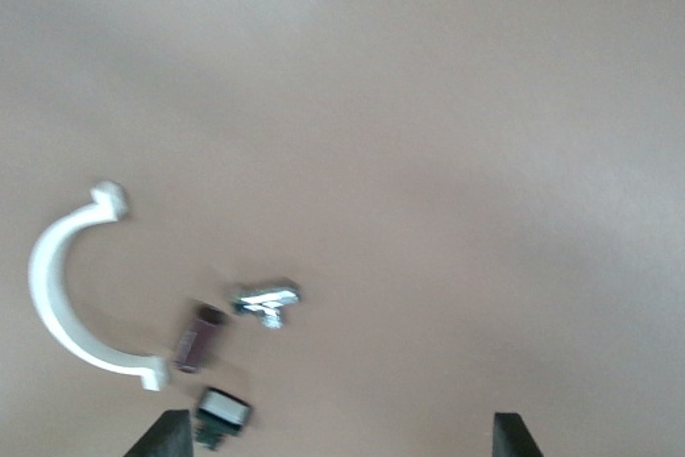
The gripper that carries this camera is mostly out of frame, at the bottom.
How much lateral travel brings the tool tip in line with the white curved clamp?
Left 290 mm.
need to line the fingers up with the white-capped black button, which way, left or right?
Left.
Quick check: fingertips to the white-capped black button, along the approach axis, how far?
Approximately 318 mm.
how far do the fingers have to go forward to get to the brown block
Approximately 300 mm.
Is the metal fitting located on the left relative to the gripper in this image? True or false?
True.
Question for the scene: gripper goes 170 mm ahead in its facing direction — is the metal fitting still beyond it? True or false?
True.
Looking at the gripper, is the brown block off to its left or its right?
Left.
